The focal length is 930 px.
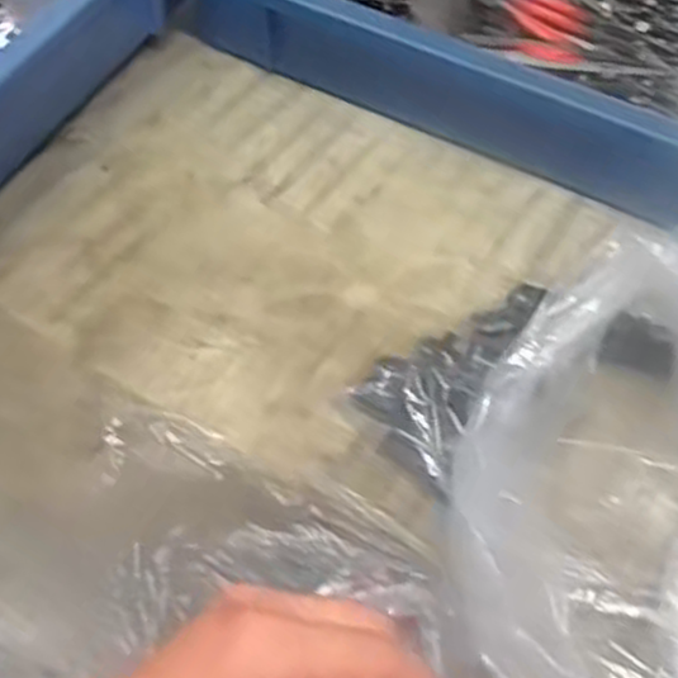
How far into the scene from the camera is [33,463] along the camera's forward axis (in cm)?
40.5

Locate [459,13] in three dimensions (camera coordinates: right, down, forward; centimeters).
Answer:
(6.6, -18.0, 49.1)

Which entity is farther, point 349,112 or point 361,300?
point 349,112

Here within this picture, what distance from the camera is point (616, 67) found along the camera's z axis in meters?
0.47

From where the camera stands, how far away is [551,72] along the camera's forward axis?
47.2cm

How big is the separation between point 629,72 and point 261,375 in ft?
0.81

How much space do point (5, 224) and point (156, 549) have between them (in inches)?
7.37

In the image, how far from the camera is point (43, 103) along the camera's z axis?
0.45 m

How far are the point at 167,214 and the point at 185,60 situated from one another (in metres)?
0.11

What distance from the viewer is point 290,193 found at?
1.588 ft

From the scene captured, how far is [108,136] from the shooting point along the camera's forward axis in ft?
1.63

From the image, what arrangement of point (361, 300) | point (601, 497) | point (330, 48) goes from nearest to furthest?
point (601, 497)
point (361, 300)
point (330, 48)

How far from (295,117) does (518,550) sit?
0.27 metres

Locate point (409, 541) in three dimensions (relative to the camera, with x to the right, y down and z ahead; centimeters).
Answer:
(2.8, 7.8, 37.5)

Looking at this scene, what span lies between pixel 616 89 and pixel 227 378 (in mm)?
249

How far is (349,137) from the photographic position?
1.663 feet

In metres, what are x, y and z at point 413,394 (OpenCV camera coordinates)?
(0.032, 0.023, 0.398)

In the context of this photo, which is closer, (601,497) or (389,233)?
(601,497)

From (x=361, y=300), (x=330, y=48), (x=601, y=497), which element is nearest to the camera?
(x=601, y=497)

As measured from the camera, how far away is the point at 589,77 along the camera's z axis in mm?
473

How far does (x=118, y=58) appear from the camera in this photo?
1.642 feet

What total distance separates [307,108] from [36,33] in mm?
161

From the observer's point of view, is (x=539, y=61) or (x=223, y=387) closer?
(x=223, y=387)
